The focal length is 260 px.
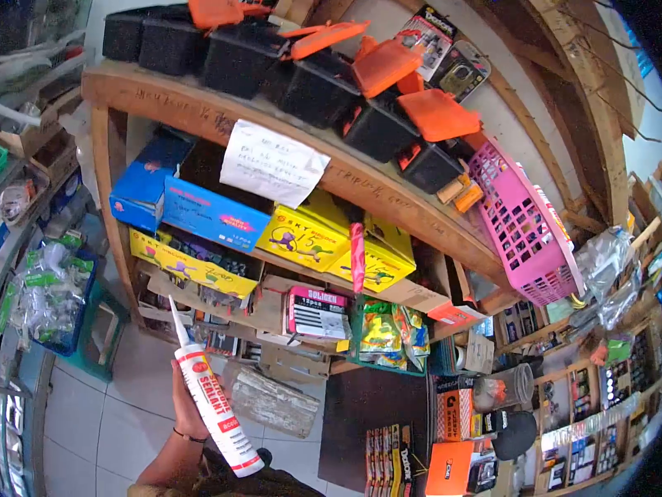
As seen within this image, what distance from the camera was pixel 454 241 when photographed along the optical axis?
14.47 inches

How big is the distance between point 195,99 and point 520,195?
1.791ft

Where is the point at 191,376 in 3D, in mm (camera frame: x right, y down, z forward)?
(-197, 184, 292)

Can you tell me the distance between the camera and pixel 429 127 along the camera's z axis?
283 mm

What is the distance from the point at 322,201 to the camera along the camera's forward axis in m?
0.436

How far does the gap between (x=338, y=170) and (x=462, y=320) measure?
645 millimetres

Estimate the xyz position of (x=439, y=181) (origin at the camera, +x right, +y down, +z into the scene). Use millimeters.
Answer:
(158, -95, 334)

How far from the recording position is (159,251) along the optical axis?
467 mm

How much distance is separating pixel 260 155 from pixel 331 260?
0.889ft

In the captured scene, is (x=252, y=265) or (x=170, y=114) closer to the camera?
(x=170, y=114)

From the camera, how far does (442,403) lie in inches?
28.29

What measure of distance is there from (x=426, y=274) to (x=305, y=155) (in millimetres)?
558

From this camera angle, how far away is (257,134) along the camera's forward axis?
9.50 inches

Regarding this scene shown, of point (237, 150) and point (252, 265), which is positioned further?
point (252, 265)

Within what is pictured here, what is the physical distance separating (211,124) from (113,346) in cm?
111.7

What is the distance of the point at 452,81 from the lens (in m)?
0.478

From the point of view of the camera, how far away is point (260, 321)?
681 millimetres

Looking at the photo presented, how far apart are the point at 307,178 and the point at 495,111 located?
0.671 meters

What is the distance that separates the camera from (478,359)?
74.4 cm

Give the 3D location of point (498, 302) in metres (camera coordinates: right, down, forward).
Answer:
(0.489, 0.151, 0.610)
